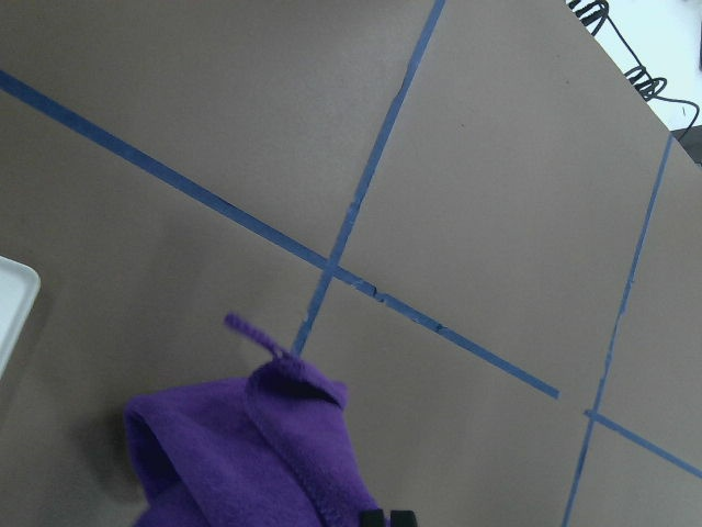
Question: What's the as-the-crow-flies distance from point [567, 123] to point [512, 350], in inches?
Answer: 10.4 inches

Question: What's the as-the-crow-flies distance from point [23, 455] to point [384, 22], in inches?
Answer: 16.4 inches

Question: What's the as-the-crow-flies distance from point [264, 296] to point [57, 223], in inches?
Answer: 5.7 inches

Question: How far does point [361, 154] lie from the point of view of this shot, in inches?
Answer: 16.9 inches

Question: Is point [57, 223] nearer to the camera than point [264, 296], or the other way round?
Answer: Point [57, 223]

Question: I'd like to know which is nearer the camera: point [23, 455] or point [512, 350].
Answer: Point [23, 455]

